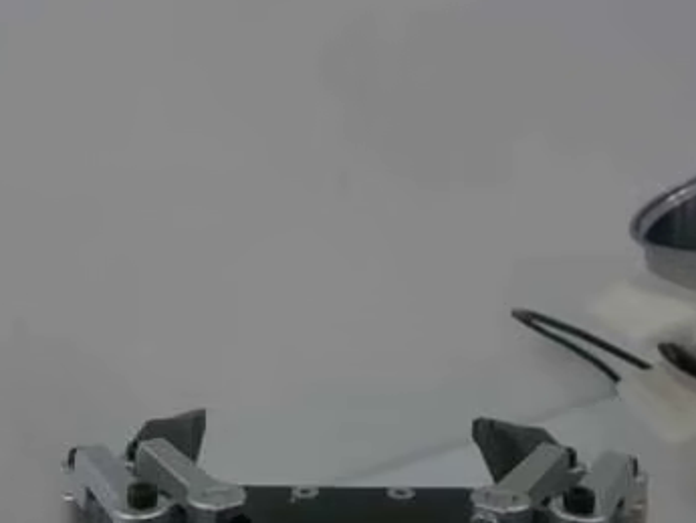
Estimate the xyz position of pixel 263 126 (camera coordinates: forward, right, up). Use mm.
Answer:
(618, -80, 126)

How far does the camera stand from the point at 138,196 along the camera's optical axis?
621mm

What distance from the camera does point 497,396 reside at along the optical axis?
681 mm

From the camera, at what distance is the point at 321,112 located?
2.033ft

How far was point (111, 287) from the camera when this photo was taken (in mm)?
634

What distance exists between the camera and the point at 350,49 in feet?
2.007

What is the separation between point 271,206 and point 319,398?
19.8 centimetres

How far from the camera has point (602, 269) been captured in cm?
66.2

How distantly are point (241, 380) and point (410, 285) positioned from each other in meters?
0.193

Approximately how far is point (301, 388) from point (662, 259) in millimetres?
388

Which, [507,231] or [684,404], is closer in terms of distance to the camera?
[684,404]

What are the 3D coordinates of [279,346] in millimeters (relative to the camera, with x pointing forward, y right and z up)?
(655, -69, -84)

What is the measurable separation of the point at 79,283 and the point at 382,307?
0.973ft

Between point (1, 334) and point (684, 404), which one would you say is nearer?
point (684, 404)

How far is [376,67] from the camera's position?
61.6 centimetres

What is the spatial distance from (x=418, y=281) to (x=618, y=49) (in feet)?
0.924

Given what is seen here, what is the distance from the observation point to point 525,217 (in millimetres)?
649

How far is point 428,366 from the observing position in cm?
66.9

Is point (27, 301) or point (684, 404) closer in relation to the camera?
point (684, 404)

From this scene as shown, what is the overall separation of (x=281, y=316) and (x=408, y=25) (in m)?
0.297

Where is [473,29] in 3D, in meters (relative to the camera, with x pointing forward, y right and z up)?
(0.616, 0.114, 0.212)
